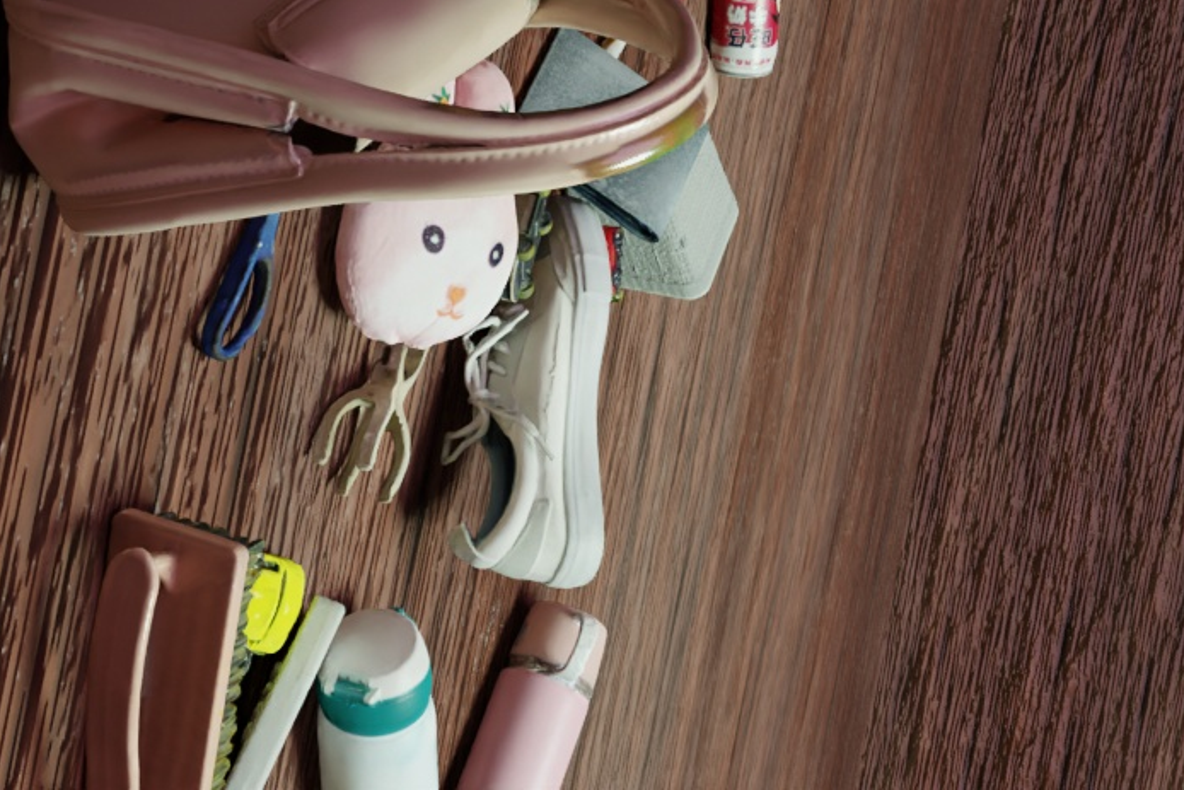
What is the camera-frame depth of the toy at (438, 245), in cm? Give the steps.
Edges: (513, 92), (337, 294)
Real size across the view ≈ 13.9 cm
Apparent size = √((513 - 337)² + (294 - 92)²) = 268 px
Focal length ≈ 1570 px
Depth = focal length × real size / apparent size = 1570 × 13.9 / 268 = 81.4 cm
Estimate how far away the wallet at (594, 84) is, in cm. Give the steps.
Edges: (531, 82), (684, 190)
Real size across the view ≈ 11.6 cm
Apparent size = √((684 - 531)² + (190 - 82)²) = 187 px
Depth = focal length × real size / apparent size = 1570 × 11.6 / 187 = 97.4 cm
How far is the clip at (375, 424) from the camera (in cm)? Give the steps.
Edges: (407, 346), (381, 501)
Real size across the view ≈ 8.4 cm
Apparent size = √((407 - 381)² + (501 - 346)²) = 157 px
Depth = focal length × real size / apparent size = 1570 × 8.4 / 157 = 84.0 cm
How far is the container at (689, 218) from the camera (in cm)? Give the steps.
Edges: (728, 176), (622, 290)
Real size across the view ≈ 10.6 cm
Apparent size = √((728 - 622)² + (290 - 176)²) = 156 px
Depth = focal length × real size / apparent size = 1570 × 10.6 / 156 = 106.7 cm
